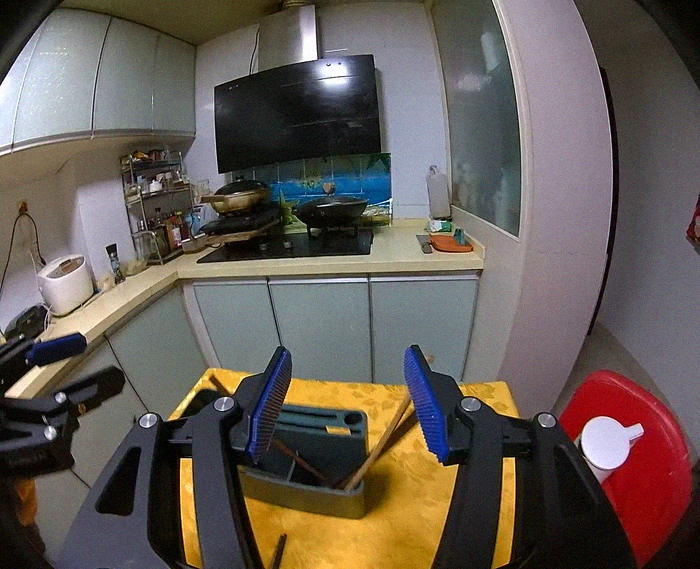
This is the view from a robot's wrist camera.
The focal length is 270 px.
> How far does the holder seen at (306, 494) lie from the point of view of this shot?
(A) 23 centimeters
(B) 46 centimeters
(A)
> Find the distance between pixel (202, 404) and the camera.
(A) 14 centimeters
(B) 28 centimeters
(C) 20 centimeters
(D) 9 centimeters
(B)
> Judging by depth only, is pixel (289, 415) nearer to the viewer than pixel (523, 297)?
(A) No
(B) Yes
(B)
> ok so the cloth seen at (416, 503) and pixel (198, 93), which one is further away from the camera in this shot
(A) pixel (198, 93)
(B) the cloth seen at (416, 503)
(A)
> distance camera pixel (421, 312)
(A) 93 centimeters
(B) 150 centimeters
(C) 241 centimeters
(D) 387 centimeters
(A)
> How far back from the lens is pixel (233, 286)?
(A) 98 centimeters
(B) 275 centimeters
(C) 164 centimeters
(A)
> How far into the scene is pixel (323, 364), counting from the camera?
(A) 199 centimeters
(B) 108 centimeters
(B)
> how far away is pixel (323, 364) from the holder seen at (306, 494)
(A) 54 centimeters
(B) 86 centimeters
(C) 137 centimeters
(B)
